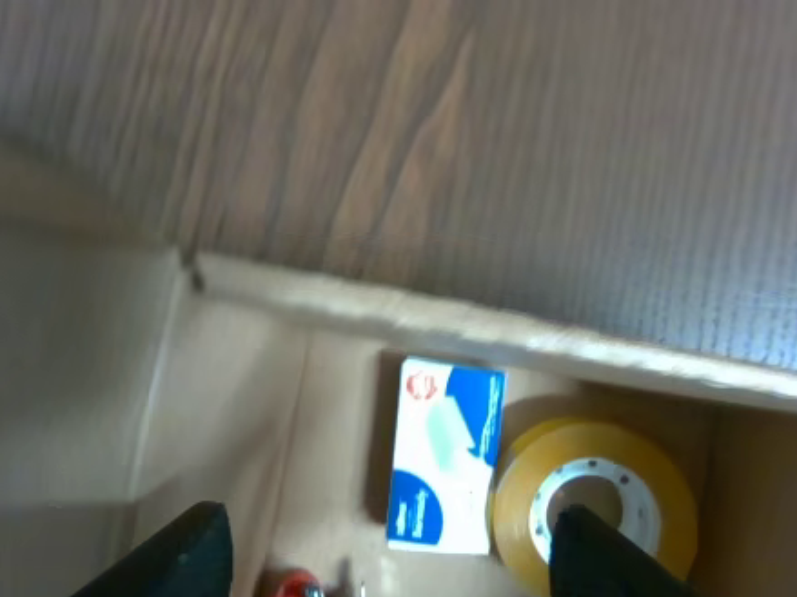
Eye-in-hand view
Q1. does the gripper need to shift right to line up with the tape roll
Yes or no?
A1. Yes

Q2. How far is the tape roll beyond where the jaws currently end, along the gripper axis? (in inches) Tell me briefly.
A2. That'd be 2.5 in.

